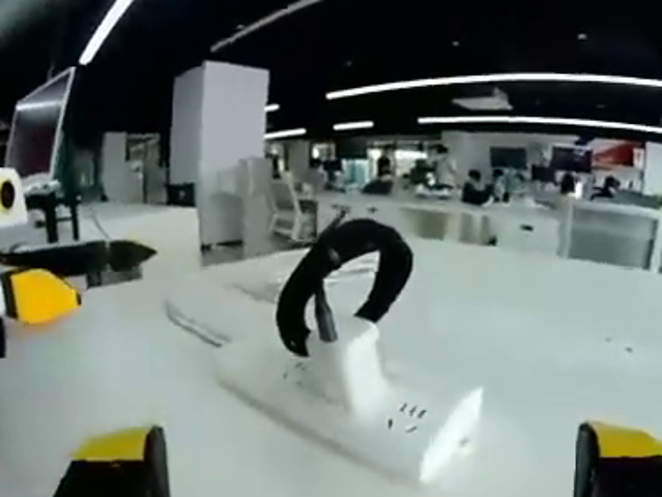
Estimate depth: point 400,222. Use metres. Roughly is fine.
2.8
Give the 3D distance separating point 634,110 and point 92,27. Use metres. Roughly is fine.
6.9
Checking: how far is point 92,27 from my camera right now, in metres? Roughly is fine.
3.0
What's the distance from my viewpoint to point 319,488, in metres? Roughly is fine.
0.2
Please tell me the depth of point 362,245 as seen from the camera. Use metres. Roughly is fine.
0.2
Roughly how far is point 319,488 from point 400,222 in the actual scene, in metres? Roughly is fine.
2.7
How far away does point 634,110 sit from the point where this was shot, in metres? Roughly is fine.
3.8
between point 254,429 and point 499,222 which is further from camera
point 499,222
